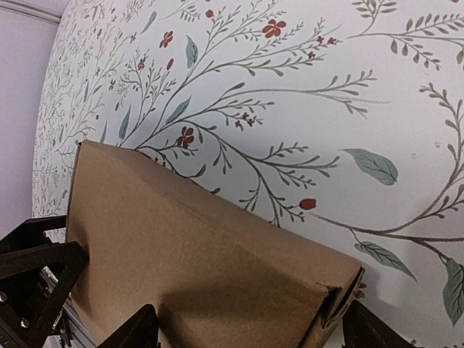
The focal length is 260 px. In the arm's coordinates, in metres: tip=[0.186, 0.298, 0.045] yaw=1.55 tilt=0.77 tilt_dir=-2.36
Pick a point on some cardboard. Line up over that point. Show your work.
Cardboard: at (247, 294)
Spot straight below the gripper: (250, 318)
Offset right in the image: about 0.005 m
Offset up in the image: about 0.014 m
Image right, in the arm's axes = (cos(yaw), sin(yaw)) = (cos(1.55), sin(1.55)) = (0.021, 1.000)
Image up, in the arm's axes = (-sin(yaw), cos(yaw)) = (-1.000, 0.021)
Move = offset right * image right + offset up * image up = 0.005 * (0.021, 1.000) + 0.014 * (-1.000, 0.021) = (-0.014, 0.005) m
Target = tip + move = (0.186, 0.298) + (-0.014, 0.005) = (0.172, 0.303) m
Distance to move = sqrt((-0.014)^2 + 0.005^2) = 0.015 m
Lined up already (within 0.02 m)? 0.015 < 0.02, so yes
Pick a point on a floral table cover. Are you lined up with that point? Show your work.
Floral table cover: at (334, 117)
Spot straight below the gripper: (250, 318)
Offset right in the image: about 0.025 m
Offset up in the image: about 0.083 m
Image right, in the arm's axes = (cos(yaw), sin(yaw)) = (cos(1.55), sin(1.55)) = (0.021, 1.000)
Image up, in the arm's axes = (-sin(yaw), cos(yaw)) = (-1.000, 0.021)
Move = offset right * image right + offset up * image up = 0.025 * (0.021, 1.000) + 0.083 * (-1.000, 0.021) = (-0.082, 0.027) m
Target = tip + move = (0.186, 0.298) + (-0.082, 0.027) = (0.104, 0.325) m
Distance to move = sqrt((-0.082)^2 + 0.027^2) = 0.086 m
Lined up (within 0.02 m)? 0.086 >= 0.02, so no
